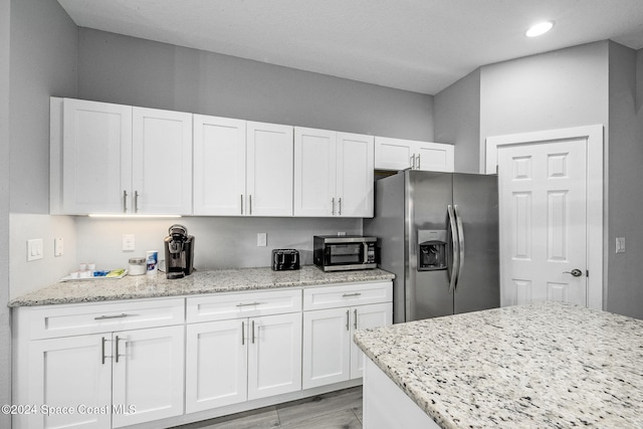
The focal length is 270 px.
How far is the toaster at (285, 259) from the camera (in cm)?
247.7
